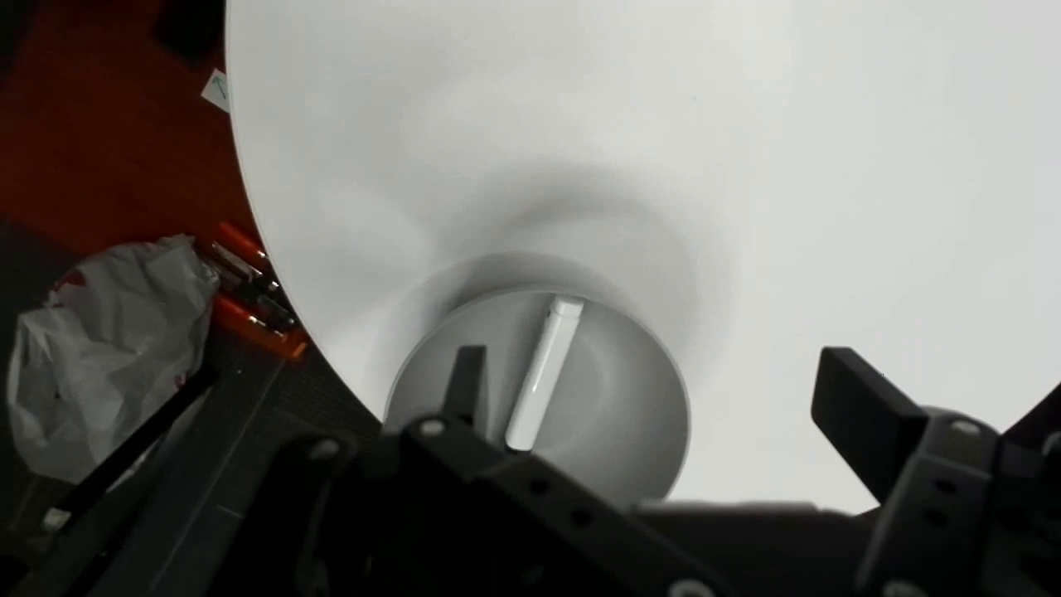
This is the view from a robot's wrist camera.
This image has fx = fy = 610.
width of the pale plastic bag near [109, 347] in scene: 0.242 m
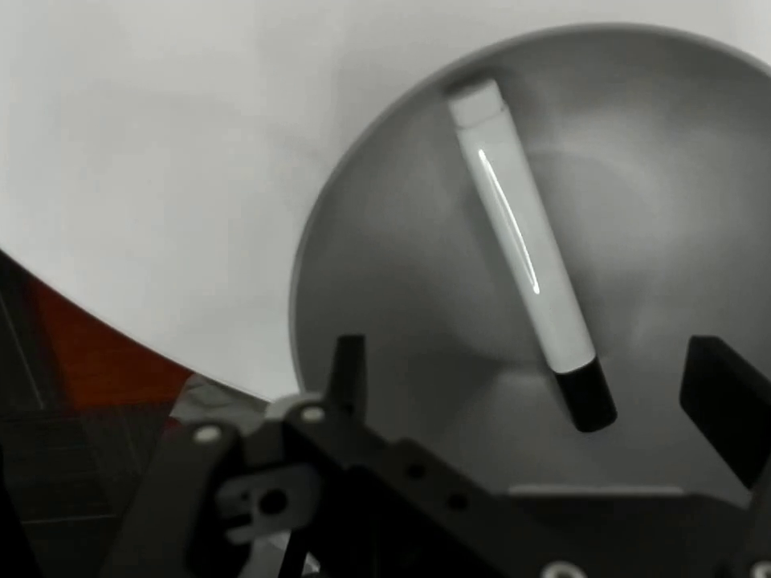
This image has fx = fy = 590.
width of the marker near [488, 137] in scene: 0.015 m
